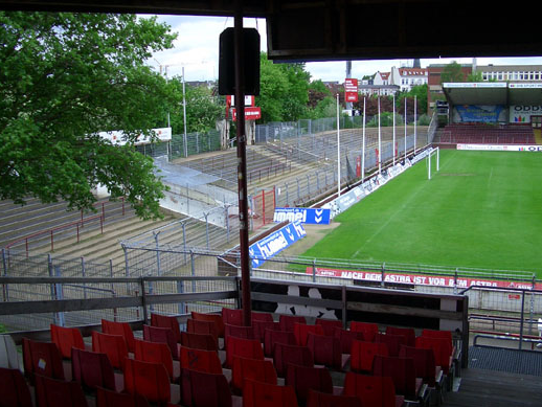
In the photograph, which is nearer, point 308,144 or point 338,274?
point 338,274

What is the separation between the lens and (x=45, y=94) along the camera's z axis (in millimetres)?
14013

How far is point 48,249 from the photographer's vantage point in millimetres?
21614

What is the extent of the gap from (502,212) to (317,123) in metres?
34.4

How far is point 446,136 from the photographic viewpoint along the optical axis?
256ft

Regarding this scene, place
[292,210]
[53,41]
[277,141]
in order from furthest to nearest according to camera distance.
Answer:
[277,141] → [292,210] → [53,41]

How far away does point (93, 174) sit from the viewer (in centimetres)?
1513

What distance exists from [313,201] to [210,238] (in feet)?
47.8

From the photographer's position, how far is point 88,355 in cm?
561

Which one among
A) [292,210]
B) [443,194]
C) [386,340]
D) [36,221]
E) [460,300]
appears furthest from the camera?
[443,194]

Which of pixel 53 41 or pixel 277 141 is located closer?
pixel 53 41

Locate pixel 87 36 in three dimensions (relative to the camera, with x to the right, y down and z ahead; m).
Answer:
(-4.27, -3.89, 13.93)

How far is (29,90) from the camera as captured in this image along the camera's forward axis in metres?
13.7

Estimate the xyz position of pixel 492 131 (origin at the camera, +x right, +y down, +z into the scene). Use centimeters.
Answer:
(2958, -965, 7820)

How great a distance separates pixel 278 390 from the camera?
4.91 metres

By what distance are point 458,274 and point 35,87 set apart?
39.9 feet

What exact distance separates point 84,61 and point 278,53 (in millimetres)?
6304

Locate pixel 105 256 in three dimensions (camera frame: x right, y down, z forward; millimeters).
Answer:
(-5998, 1934, 21518)

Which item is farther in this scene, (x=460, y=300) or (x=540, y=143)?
(x=540, y=143)

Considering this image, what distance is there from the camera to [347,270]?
18.5 meters

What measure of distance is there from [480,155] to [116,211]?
4817 centimetres

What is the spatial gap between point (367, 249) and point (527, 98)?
6191 centimetres

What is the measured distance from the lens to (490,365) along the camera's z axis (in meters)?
9.71
